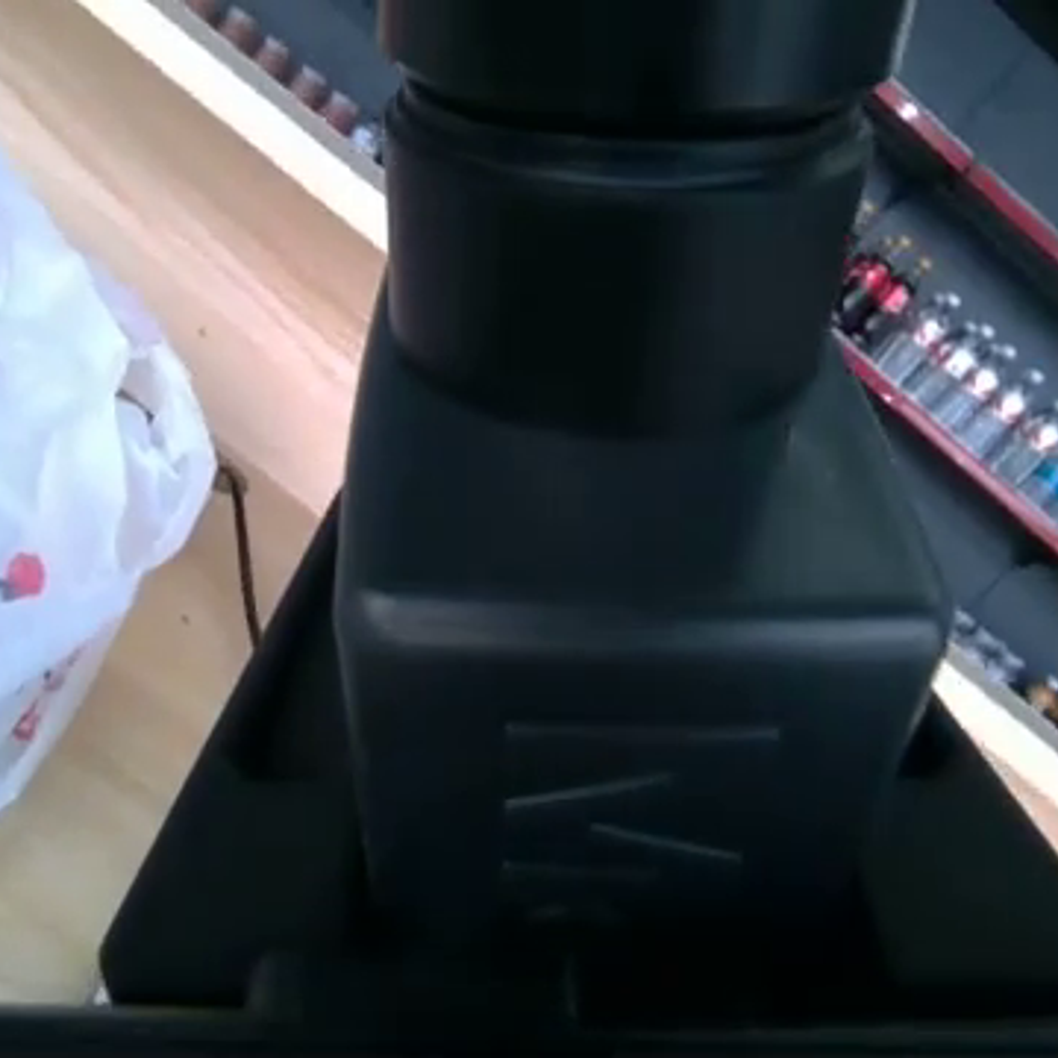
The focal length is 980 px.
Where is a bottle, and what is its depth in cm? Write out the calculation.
Position in the image: (906, 348)
Edge pixels: (880, 372), (955, 297)
Apparent size = sqrt((955 - 880)**2 + (372 - 297)**2) = 106 px
True size ~ 23.3 cm
Distance from the camera = focal length * true size / apparent size = 980 * 23.3 / 106 = 215.4 cm
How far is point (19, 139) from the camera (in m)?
0.534
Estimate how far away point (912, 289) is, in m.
2.092
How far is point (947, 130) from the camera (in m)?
2.014
